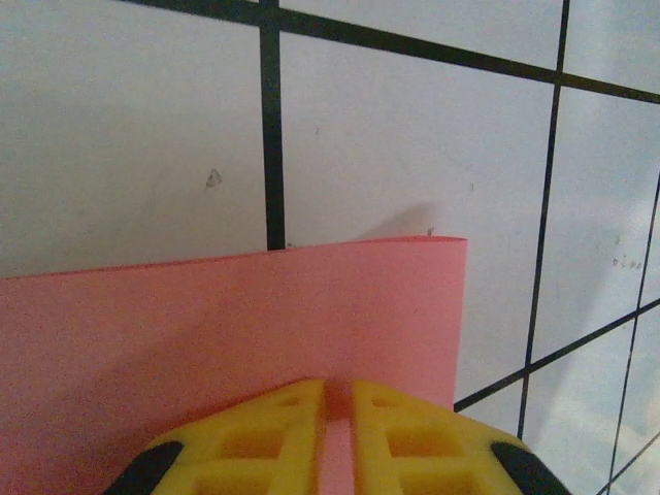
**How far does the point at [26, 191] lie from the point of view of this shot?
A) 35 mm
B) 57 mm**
B) 57 mm

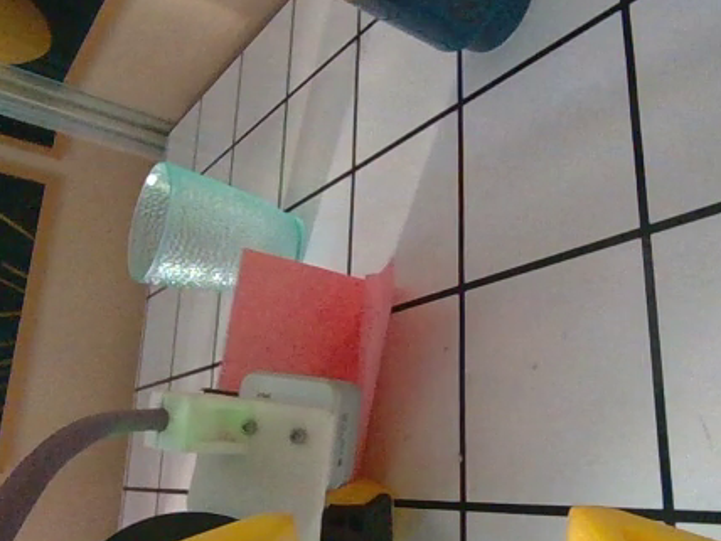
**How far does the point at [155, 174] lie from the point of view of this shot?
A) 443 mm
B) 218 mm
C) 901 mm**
A) 443 mm

